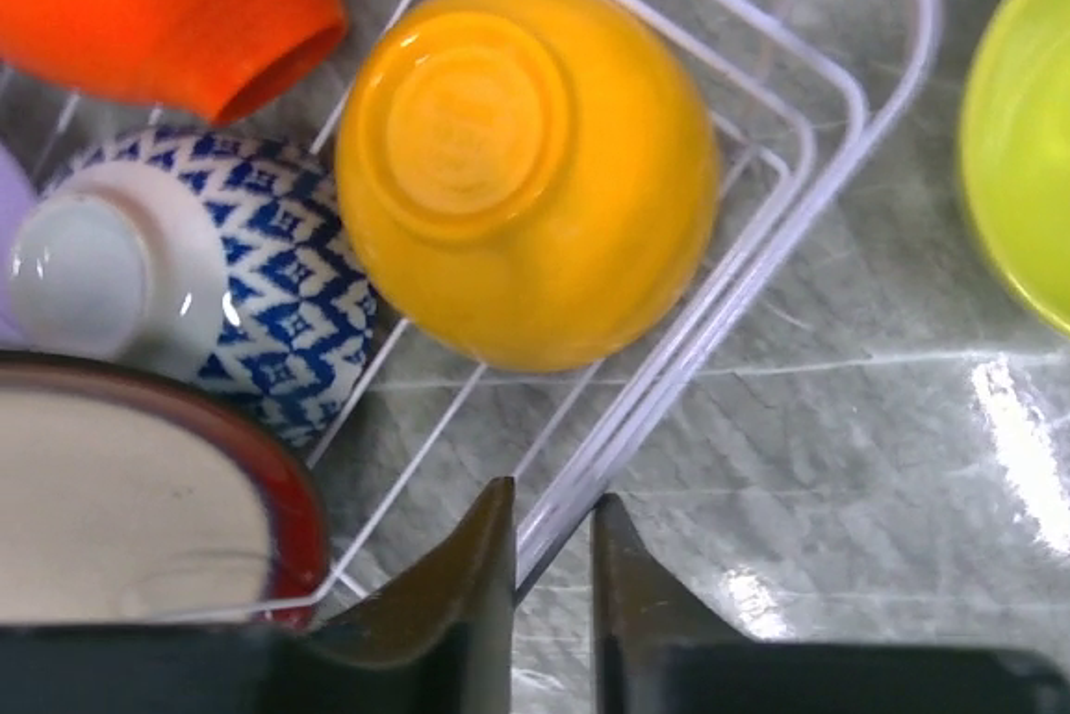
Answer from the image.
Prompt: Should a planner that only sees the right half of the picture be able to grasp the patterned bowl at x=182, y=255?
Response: no

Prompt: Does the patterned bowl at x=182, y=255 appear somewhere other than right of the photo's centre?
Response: yes

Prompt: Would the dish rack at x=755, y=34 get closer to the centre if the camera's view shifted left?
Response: no

